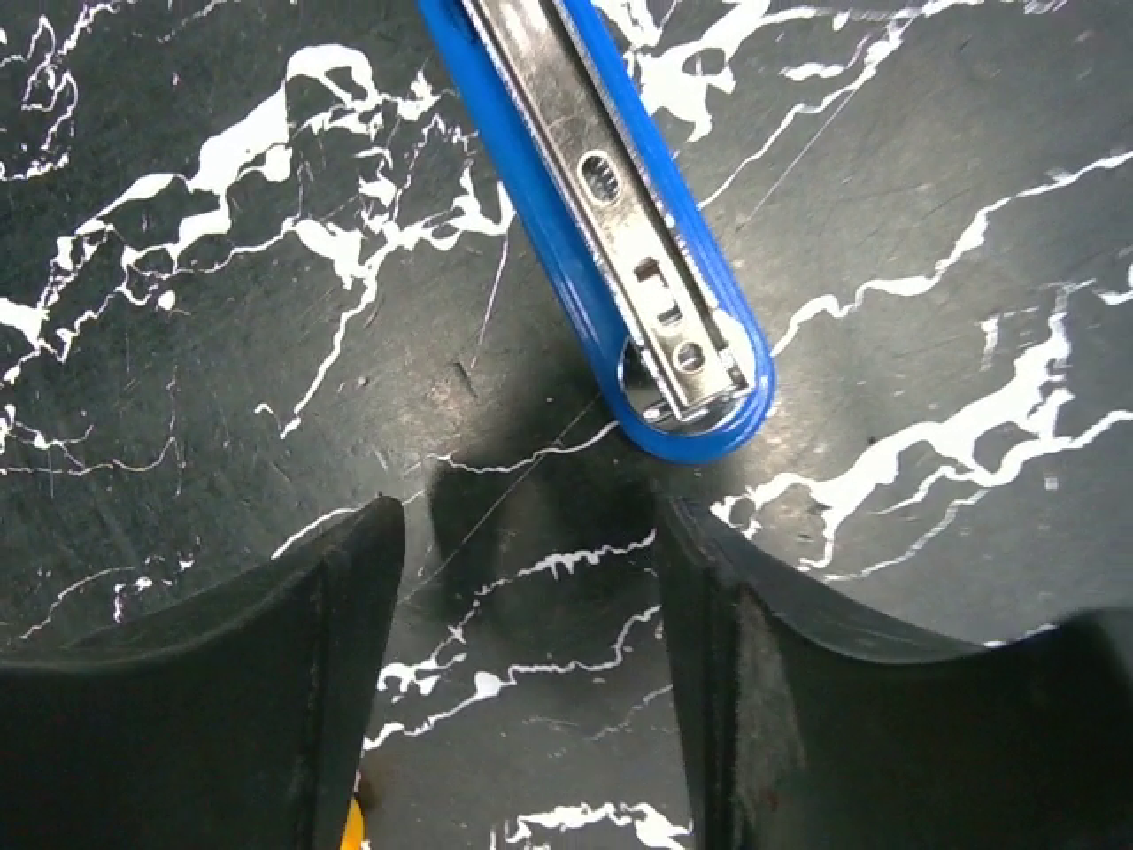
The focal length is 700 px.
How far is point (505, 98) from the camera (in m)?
0.140
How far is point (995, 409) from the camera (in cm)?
15.4
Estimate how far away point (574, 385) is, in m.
0.162
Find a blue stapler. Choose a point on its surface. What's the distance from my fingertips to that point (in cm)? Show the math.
Where the fingertips would meet: at (529, 510), depth ≈ 14.9 cm
Blue stapler: at (678, 355), depth ≈ 13.3 cm
Ahead = object depth - fingertip depth = 13.3 - 14.9 = -1.6 cm
Right of the fingertips ≈ 2.9 cm
Down from the fingertips ≈ -3.1 cm
Total distance = √(ahead² + right² + down²) = √((-1.6)² + 2.9² + (-3.1)²) = 4.5 cm
